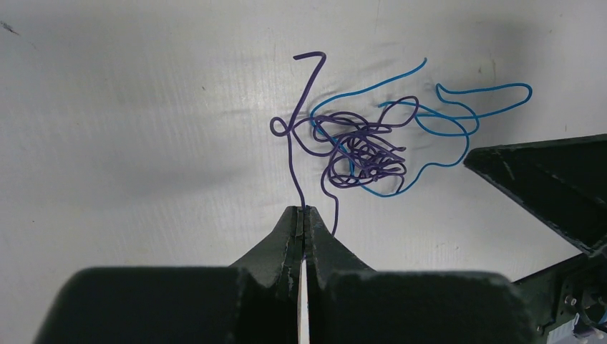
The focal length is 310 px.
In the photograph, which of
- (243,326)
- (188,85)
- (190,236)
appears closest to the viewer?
(243,326)

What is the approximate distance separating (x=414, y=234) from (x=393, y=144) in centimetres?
8.9

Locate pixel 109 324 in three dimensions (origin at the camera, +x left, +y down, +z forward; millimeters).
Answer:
(19, 15, 31)

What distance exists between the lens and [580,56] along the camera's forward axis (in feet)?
0.98

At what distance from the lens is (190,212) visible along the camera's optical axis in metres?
0.20

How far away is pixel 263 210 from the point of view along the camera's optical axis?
0.728 ft

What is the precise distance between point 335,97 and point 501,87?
0.16 meters

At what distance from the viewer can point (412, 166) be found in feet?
0.85

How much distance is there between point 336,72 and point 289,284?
7.04 inches

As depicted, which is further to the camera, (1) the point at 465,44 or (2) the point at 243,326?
(1) the point at 465,44

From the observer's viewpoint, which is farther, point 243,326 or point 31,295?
point 31,295

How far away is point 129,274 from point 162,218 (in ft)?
0.59

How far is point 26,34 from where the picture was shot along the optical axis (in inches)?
6.02

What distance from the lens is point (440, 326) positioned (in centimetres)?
3.0

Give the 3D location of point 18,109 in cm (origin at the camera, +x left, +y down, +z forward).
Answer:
(14.7, -3.3, 15.9)

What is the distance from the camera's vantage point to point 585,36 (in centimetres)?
29.3

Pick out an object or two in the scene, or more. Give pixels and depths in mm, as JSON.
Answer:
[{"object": "knot", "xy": [365, 152], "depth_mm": 238}]

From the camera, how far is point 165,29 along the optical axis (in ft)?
0.57
